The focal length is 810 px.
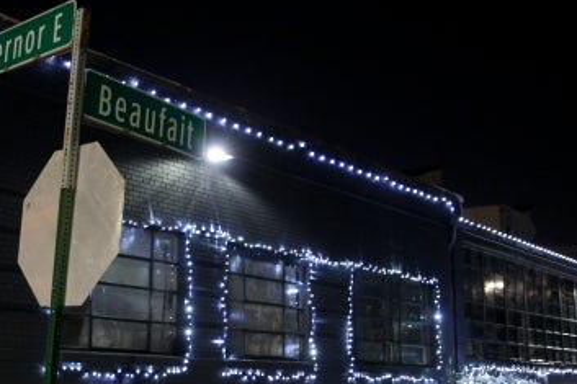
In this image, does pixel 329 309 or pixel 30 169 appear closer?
pixel 30 169

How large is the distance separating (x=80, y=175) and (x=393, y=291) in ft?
35.9

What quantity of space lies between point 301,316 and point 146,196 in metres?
3.67

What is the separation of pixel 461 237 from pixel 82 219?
1423 cm

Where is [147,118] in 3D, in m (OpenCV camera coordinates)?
(-0.98, -0.51, 5.57)

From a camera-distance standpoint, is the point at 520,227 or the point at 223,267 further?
the point at 520,227

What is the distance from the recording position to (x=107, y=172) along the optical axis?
4604 millimetres

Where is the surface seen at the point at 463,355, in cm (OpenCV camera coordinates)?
(352, 334, 1689)

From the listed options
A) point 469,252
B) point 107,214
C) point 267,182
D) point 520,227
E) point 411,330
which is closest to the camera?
point 107,214

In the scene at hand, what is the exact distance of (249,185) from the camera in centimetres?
1199

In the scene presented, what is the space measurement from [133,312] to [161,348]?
632 millimetres

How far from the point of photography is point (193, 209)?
35.6 feet

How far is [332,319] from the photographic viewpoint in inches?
516

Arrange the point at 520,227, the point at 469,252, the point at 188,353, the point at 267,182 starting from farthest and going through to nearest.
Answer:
the point at 520,227
the point at 469,252
the point at 267,182
the point at 188,353

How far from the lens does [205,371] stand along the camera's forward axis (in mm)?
10518

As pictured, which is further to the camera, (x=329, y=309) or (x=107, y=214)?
(x=329, y=309)

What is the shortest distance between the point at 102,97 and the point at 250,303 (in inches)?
272

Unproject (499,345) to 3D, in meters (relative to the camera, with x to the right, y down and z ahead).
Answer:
(4.80, 3.56, 19.24)

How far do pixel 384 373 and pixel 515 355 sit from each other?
6872 mm

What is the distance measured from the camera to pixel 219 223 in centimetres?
1125

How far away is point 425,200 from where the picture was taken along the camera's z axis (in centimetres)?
1647

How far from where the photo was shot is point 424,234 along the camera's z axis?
16.3 metres

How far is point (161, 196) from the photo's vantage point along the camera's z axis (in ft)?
34.1
